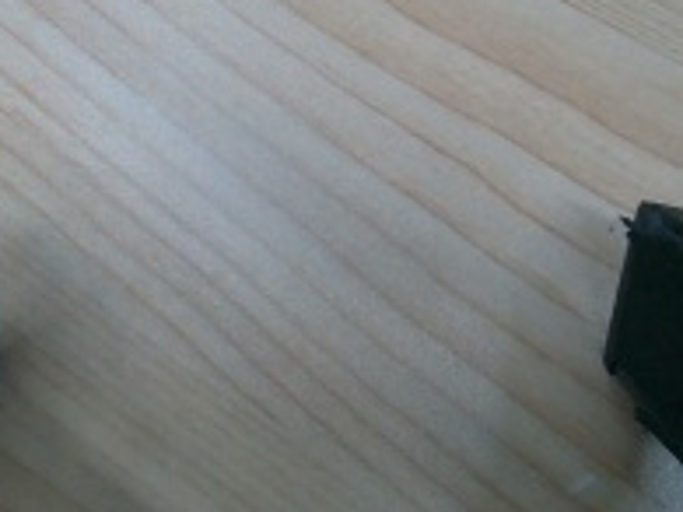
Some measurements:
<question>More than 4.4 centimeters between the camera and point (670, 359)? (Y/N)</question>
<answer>Y</answer>
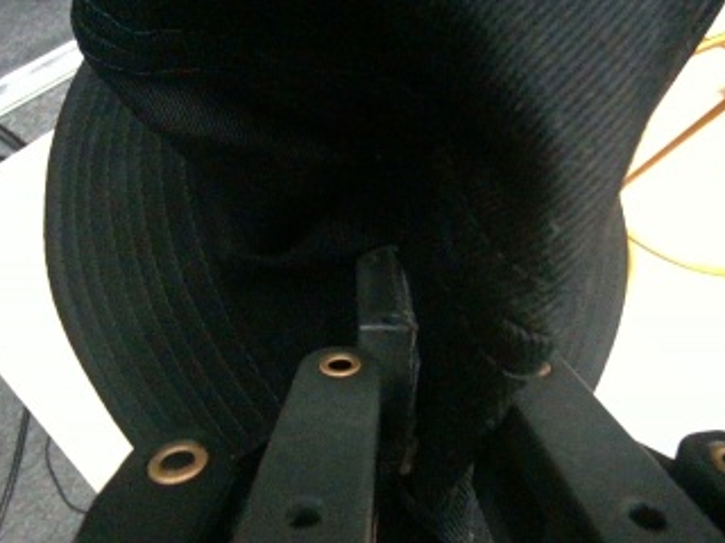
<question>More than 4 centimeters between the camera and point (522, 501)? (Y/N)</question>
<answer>Y</answer>
